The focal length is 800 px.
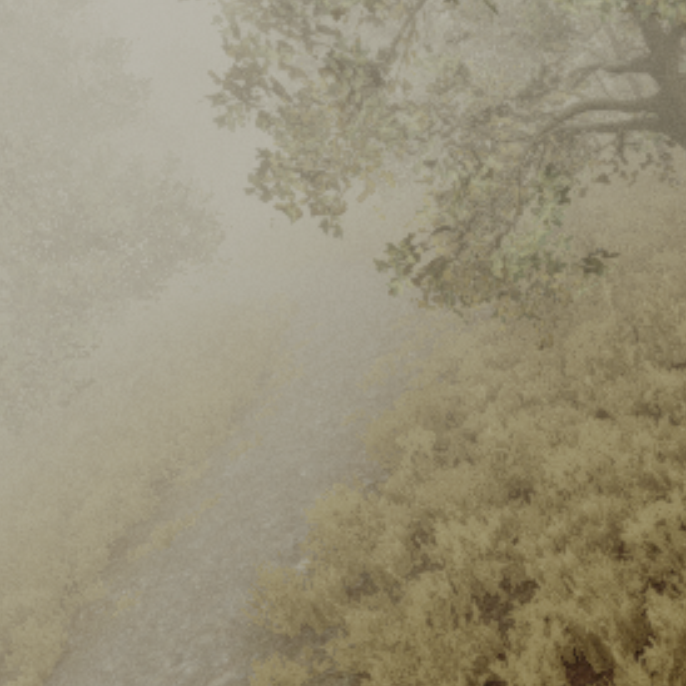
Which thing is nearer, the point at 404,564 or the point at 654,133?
the point at 404,564

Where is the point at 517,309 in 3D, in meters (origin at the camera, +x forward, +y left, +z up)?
(8.99, -1.95, 0.43)

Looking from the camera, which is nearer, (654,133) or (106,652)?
(106,652)

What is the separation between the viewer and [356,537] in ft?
26.1

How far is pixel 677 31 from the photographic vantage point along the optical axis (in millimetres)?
8596

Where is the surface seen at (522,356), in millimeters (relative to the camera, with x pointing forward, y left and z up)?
(9886, -2179, -96)

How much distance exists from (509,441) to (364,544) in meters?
1.70

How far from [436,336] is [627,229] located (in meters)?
3.55

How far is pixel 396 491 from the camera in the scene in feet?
29.3

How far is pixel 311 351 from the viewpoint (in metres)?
16.0

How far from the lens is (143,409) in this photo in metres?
15.5

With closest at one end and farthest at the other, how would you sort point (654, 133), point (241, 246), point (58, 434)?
point (654, 133)
point (58, 434)
point (241, 246)

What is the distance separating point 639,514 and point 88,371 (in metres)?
18.1

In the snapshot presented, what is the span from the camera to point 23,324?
19.2m

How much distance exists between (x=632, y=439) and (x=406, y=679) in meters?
2.71

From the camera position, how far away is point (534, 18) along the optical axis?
10970 mm

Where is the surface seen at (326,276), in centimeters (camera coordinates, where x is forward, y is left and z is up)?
(2237, 44, 198)

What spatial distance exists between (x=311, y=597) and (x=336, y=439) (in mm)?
3943

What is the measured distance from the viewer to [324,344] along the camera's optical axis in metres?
16.1

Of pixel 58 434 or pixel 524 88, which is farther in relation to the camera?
pixel 58 434

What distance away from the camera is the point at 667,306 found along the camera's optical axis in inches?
340

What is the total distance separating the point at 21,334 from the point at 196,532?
31.5 ft

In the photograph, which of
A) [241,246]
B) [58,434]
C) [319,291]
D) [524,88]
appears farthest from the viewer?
[241,246]
